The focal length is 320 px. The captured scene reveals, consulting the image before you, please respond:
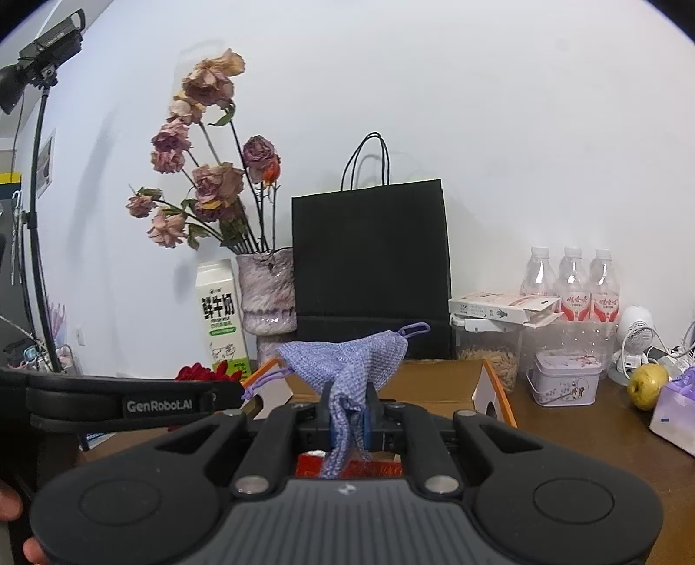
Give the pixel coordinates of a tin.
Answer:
(565, 376)

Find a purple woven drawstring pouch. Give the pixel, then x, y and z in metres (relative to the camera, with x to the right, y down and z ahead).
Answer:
(348, 361), at (0.000, 0.019, 0.130)

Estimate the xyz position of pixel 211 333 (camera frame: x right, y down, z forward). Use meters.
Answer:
(-0.251, 0.036, 0.556)

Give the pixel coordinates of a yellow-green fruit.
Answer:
(647, 385)

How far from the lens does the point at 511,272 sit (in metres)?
0.51

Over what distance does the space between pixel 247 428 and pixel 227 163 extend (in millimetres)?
463

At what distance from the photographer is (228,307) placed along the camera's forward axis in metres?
0.56

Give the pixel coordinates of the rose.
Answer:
(202, 373)

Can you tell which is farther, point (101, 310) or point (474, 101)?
point (101, 310)

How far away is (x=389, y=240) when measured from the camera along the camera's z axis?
1.512 ft

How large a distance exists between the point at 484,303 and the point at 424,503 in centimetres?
42.5

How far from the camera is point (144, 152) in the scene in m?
0.75

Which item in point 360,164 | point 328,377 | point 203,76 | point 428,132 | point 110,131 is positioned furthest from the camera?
point 110,131

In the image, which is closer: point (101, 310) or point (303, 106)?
point (303, 106)

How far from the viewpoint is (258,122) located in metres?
0.60

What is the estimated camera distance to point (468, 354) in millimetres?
466

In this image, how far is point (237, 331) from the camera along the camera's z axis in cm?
56.9

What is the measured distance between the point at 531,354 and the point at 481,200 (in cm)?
27.1

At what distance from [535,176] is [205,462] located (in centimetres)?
58.8

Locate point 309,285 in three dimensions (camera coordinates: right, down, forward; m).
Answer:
(-0.063, -0.045, 0.525)

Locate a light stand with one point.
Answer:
(31, 212)

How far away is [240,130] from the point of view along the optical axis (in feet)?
2.04
